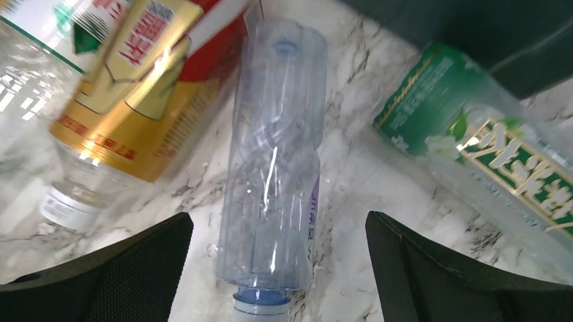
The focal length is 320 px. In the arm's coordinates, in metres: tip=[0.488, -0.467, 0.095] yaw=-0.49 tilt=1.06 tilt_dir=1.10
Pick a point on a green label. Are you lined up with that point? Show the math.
Green label: at (528, 175)
Going straight down, the gripper lands at: (285, 224)
Gap right in the picture: about 0.128 m
Gap up in the picture: about 0.022 m
Picture right, in the arm's axes = (cos(yaw), sin(yaw)) = (cos(-0.49), sin(-0.49)) = (0.882, -0.471)
Picture up, in the arm's axes = (-sin(yaw), cos(yaw)) = (0.471, 0.882)
Move = gap right * picture right + gap up * picture up = 0.128 * (0.882, -0.471) + 0.022 * (0.471, 0.882) = (0.123, -0.041) m
New position = tip + move = (0.488, -0.467) + (0.123, -0.041) = (0.611, -0.508) m
Distance to move = sqrt(0.123^2 + (-0.041)^2) = 0.130 m
Lined up (within 0.02 m)? 0.130 >= 0.02, so no
